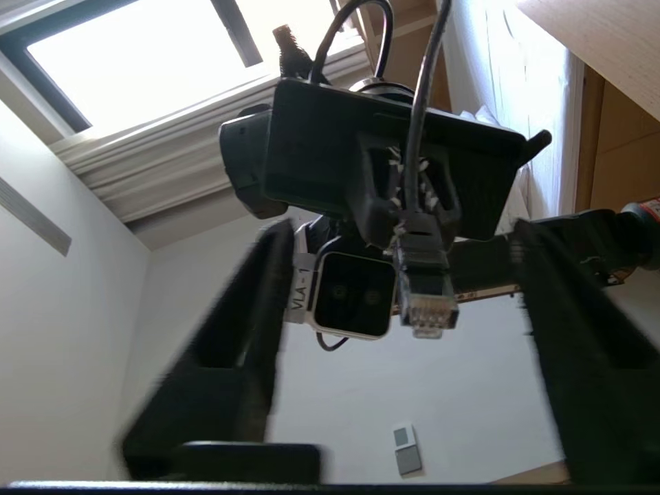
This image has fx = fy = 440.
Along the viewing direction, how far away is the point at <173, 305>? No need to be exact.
110 inches.
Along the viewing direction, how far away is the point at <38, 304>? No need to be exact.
84 inches.
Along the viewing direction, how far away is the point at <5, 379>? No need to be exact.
72 inches.
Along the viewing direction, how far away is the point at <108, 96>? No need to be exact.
111 inches.
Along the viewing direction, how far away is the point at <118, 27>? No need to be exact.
101 inches.
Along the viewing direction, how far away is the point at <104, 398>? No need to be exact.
89 inches.
